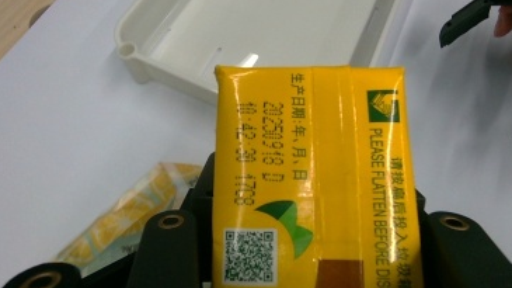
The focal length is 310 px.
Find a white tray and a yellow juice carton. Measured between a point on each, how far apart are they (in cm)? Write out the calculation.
White tray: pixel (195, 25), depth ≈ 30.1 cm
Yellow juice carton: pixel (306, 151), depth ≈ 6.8 cm
Difference in the image plane ≈ 14.8 cm
Depth difference = 30.1 - 6.8 = 23.3 cm
Total distance = √(difference in the image plane² + depth difference²) = √(14.8² + 23.3²) = 27.6 cm
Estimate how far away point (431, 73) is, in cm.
28.5
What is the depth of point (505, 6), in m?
0.228
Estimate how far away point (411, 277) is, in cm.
6.4
